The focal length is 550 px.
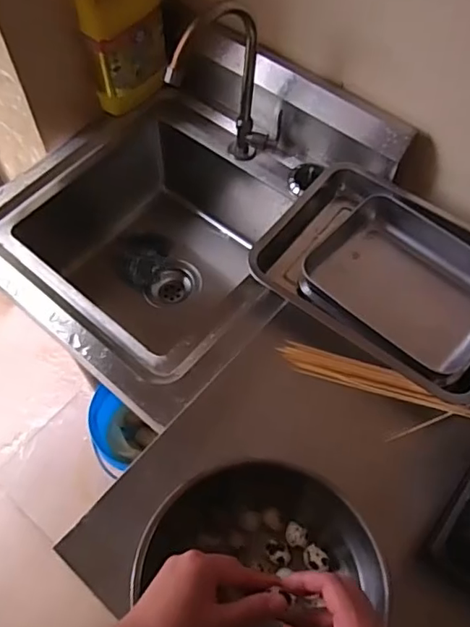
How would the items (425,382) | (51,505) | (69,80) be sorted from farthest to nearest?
(51,505) > (69,80) > (425,382)

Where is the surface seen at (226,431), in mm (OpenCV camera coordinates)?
(-12, 160, 745)

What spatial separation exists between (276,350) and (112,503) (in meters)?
0.295

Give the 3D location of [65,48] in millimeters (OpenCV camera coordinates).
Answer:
(-267, -416, 874)

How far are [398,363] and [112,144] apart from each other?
2.070 feet

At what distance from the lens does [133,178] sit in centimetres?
107.7

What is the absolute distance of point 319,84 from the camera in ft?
2.956

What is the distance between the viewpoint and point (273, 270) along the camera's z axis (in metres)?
0.824

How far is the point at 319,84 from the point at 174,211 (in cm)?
37.9

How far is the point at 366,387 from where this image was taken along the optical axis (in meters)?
0.746

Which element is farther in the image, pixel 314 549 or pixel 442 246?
pixel 442 246

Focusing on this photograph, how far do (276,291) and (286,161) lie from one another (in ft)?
0.991

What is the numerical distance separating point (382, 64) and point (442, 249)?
1.003 feet

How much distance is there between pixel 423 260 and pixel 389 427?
0.254 meters

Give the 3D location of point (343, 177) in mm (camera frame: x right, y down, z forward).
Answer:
(169, -211, 875)

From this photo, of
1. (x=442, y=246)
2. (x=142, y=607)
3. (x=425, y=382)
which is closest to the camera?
(x=142, y=607)

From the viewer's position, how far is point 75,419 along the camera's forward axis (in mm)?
1572

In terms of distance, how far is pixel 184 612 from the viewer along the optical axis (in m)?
0.432

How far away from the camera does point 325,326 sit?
2.510 ft

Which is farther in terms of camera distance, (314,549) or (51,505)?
(51,505)

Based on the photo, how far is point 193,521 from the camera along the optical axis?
61.4 cm

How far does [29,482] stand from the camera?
4.992 ft
